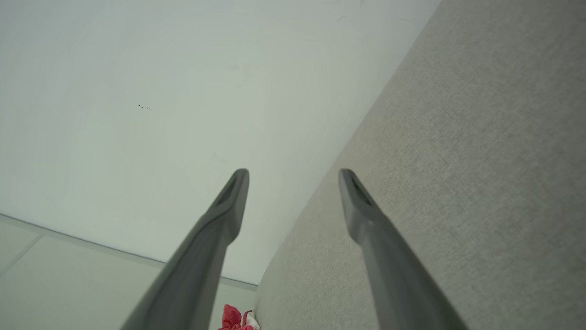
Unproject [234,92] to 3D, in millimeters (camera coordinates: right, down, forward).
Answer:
(-157, -192, 607)

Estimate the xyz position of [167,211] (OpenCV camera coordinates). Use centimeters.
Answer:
(-50.2, 19.5, 89.1)

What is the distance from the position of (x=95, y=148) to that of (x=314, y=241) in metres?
0.812

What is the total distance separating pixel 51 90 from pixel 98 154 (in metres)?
0.229

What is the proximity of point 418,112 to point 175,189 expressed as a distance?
823mm

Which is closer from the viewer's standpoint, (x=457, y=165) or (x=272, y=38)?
(x=457, y=165)

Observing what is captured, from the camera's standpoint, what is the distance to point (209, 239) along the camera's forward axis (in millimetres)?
73

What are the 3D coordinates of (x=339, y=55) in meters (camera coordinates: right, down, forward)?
(0.114, -0.262, 0.538)

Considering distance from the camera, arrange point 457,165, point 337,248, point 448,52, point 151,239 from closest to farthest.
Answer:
1. point 457,165
2. point 448,52
3. point 337,248
4. point 151,239

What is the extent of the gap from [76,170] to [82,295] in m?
0.531

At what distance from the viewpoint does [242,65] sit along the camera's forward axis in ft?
1.859

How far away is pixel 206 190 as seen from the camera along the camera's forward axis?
2.676 ft

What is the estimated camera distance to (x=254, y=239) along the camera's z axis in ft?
3.135

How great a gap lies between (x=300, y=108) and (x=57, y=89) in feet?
2.401

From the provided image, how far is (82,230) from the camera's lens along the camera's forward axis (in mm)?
997

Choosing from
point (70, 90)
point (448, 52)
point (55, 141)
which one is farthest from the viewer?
point (55, 141)

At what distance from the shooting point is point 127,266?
102.2cm

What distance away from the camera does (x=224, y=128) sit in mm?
670

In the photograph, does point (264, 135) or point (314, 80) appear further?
point (264, 135)

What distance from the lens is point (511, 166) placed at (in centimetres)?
14.8

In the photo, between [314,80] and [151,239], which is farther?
[151,239]

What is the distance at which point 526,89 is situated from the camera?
0.155 meters

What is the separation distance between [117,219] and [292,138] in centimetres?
85.7
